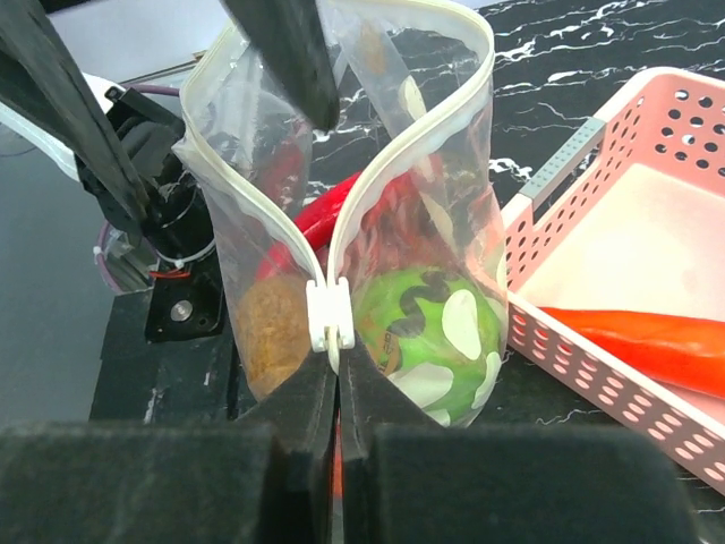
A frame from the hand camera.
zipper pixel ... [271, 213]
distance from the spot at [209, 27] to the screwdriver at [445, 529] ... Not in this picture.
